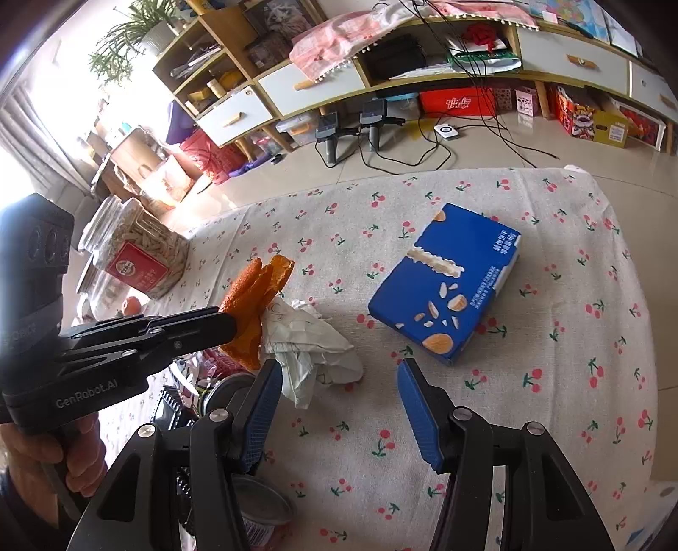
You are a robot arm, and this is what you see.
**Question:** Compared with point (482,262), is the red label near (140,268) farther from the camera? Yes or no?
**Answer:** yes

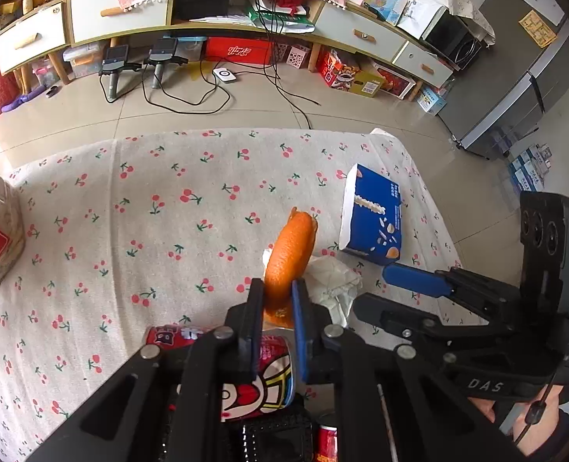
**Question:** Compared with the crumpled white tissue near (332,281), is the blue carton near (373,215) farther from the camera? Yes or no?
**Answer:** yes

